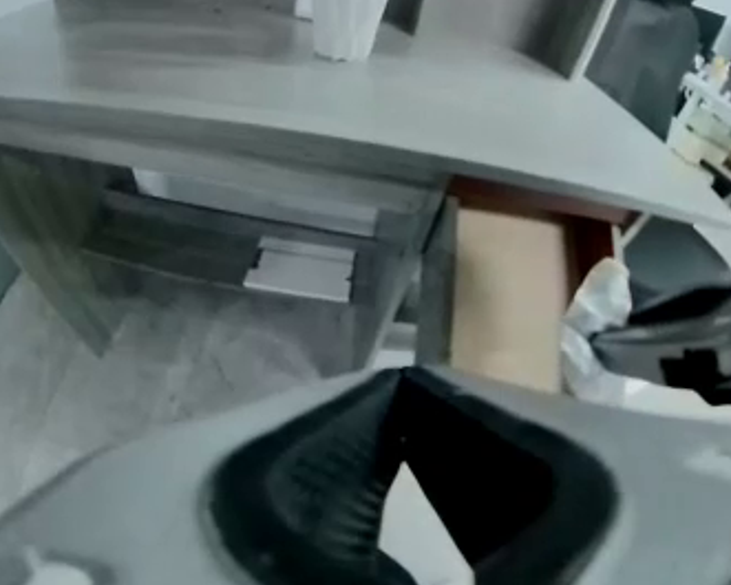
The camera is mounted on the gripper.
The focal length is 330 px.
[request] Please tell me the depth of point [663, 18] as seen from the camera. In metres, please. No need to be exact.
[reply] I'd say 0.50 metres.
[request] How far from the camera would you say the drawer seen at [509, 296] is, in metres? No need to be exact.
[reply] The camera is 0.32 metres from the drawer seen at [509, 296].
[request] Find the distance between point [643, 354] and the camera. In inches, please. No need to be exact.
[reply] Approximately 6 inches.
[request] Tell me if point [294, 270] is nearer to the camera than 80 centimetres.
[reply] Yes.
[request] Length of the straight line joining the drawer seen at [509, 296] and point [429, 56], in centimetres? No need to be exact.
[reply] They're about 28 centimetres apart.
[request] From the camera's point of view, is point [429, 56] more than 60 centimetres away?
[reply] No.
